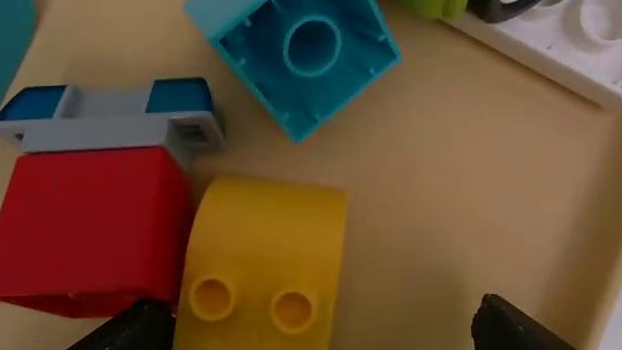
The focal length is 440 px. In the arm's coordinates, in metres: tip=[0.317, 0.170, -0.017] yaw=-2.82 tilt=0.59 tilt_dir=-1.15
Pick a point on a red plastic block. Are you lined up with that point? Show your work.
Red plastic block: pixel (92, 223)
Spot straight below the gripper: (321, 318)
Error right in the picture ≈ -0.044 m
Error up in the picture ≈ 0.020 m
Picture right, in the arm's axes = (cos(yaw), sin(yaw)) = (cos(-2.82), sin(-2.82)) = (-0.949, -0.316)
Picture up, in the arm's axes = (-sin(yaw), cos(yaw)) = (0.316, -0.949)
Move = error right × picture right + error up × picture up = -0.044 × (-0.949, -0.316) + 0.020 × (0.316, -0.949) = (0.048, -0.005) m
New position = tip + move = (0.317, 0.170) + (0.048, -0.005) = (0.365, 0.165) m
Distance to move = √(0.048² + (-0.005)²) = 0.048 m
Lined up (within 0.02 m)? 0.048 ≥ 0.02, so no
